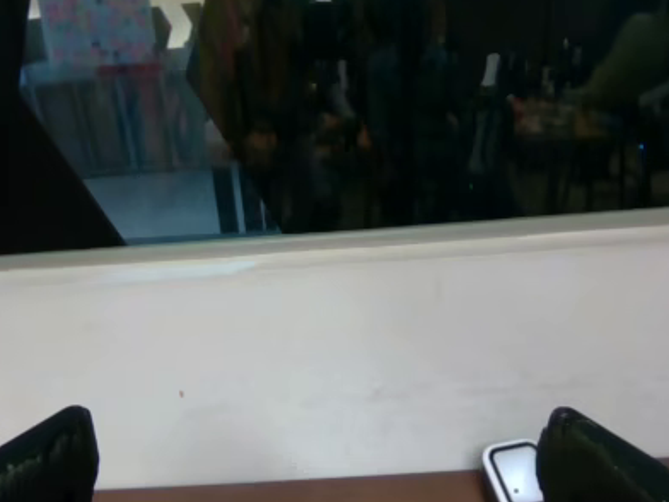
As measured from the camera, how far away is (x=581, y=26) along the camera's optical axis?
64.6 centimetres

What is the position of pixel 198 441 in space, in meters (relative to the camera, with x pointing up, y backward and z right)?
(-0.280, -0.811, -0.200)

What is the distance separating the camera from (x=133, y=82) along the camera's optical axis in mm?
649

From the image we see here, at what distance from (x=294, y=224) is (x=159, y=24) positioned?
28.9 centimetres

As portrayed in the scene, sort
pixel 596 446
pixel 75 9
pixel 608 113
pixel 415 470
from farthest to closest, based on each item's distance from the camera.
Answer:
pixel 415 470 → pixel 608 113 → pixel 75 9 → pixel 596 446

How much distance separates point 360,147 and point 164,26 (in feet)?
0.889

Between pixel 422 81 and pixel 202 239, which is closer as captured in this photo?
pixel 422 81

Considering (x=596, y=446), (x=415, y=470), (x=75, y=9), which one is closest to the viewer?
(x=596, y=446)

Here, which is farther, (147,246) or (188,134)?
(147,246)

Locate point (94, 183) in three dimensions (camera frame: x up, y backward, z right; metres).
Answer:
(0.087, -0.696, -0.308)

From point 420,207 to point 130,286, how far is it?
1.281 feet

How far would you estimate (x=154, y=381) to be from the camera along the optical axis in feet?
2.526

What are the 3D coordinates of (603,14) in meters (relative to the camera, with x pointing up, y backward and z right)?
(0.273, -0.642, 0.309)

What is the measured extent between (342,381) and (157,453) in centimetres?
30.2

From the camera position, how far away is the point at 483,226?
73.0cm

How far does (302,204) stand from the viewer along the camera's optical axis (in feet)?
2.354

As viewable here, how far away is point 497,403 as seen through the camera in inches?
31.29

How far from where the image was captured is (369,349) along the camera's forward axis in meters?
0.752

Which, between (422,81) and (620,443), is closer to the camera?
(620,443)

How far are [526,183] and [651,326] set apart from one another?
0.860ft

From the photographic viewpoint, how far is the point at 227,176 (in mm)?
699

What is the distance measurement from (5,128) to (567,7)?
0.687 metres

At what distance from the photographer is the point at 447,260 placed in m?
0.707
